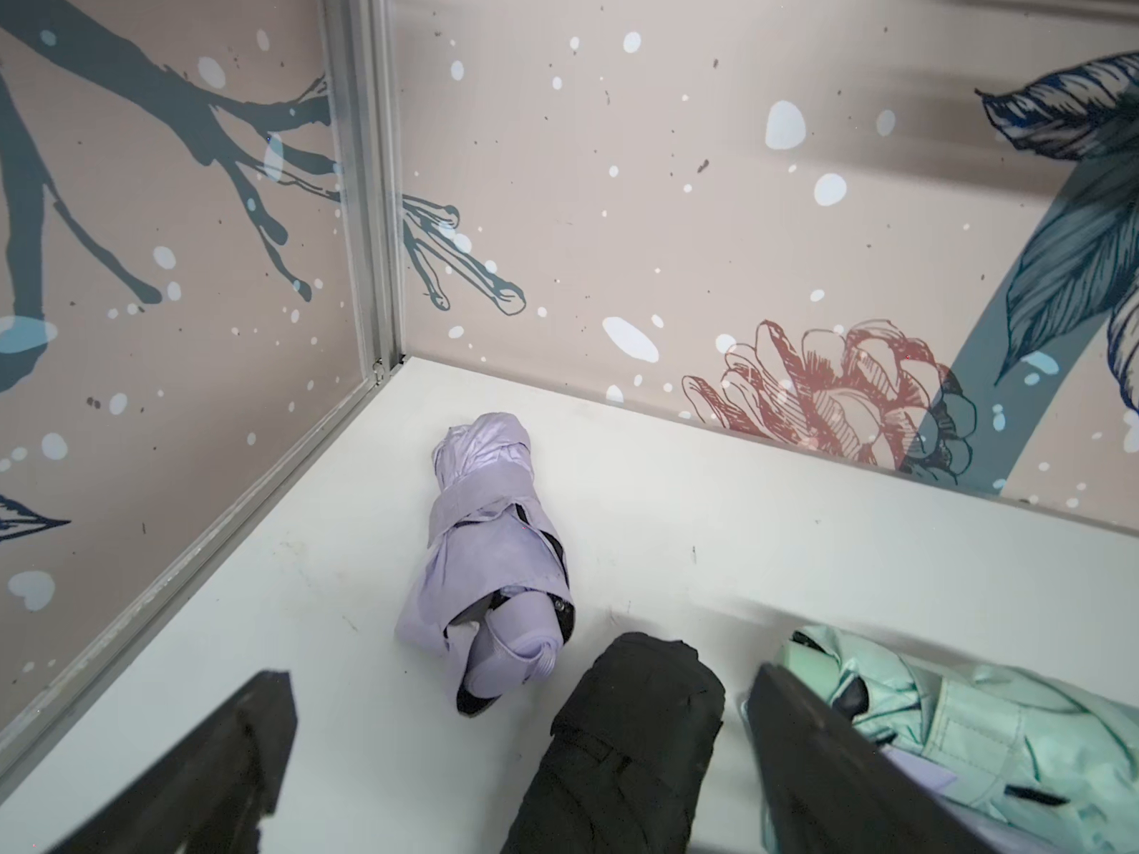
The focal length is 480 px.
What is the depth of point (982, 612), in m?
0.329
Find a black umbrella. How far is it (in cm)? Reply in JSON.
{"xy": [624, 745], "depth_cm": 20.9}
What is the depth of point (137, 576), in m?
0.333
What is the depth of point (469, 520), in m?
0.289
